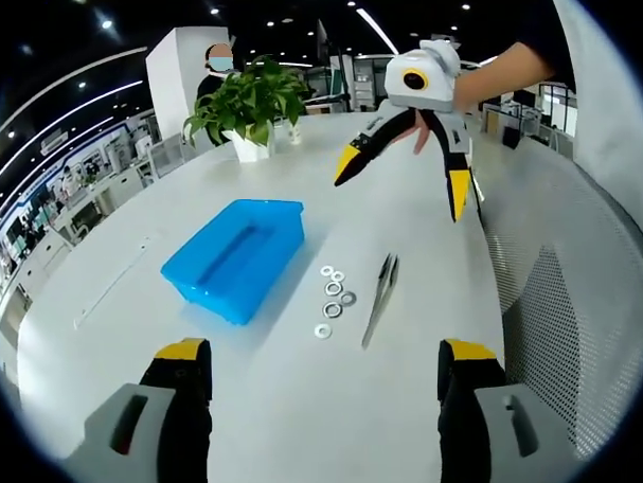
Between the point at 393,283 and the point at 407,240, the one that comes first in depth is the point at 393,283.
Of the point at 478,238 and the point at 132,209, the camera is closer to the point at 478,238.
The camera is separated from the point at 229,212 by 311mm.
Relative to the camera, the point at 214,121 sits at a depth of 524mm.
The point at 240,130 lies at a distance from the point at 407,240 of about 518mm.
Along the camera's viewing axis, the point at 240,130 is 534mm out.
